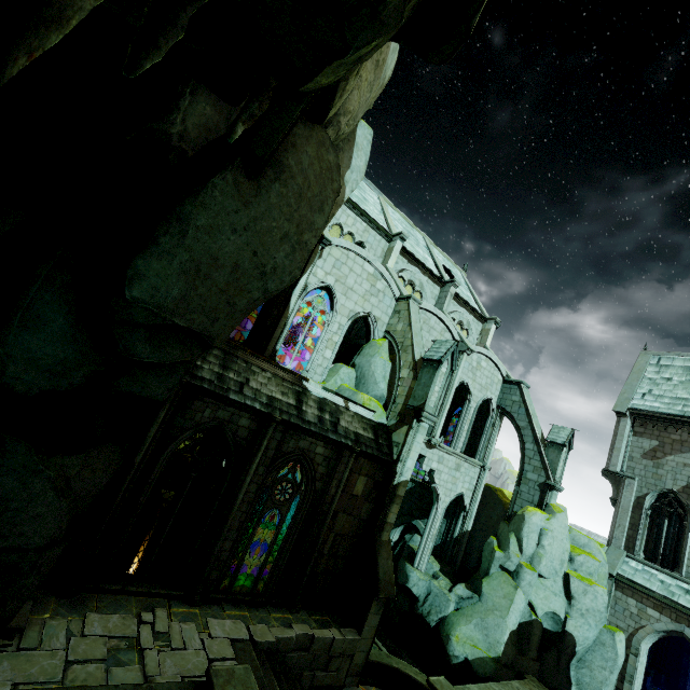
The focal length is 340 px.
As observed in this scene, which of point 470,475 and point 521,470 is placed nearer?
point 521,470

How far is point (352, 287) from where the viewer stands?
17672 mm

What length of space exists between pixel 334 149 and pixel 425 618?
76.1ft

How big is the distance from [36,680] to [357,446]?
9.53 meters

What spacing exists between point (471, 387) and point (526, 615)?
12129mm

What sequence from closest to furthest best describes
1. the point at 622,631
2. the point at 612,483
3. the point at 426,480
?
the point at 622,631 → the point at 612,483 → the point at 426,480

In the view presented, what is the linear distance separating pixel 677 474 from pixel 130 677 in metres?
27.2

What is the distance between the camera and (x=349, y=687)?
1174 cm

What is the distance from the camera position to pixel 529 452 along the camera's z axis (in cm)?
2162

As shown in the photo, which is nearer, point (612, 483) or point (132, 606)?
point (132, 606)

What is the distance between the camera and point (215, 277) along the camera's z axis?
299 inches

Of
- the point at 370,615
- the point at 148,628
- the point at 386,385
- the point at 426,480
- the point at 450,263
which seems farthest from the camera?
the point at 450,263

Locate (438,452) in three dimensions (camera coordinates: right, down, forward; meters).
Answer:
(5.79, 6.66, 21.41)

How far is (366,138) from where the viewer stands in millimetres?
13102

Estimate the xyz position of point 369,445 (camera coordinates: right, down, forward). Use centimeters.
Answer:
(98, 405, 1388)

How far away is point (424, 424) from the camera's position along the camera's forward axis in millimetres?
14320

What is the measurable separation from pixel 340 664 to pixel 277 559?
3.94 metres

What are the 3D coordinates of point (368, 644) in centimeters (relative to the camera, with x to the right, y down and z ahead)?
(81, 1050, 1211)

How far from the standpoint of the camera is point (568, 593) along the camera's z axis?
1759cm

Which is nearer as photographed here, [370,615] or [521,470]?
[370,615]

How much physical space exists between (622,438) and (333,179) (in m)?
25.0

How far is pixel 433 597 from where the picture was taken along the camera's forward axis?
63.4ft

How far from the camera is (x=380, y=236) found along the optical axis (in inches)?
896
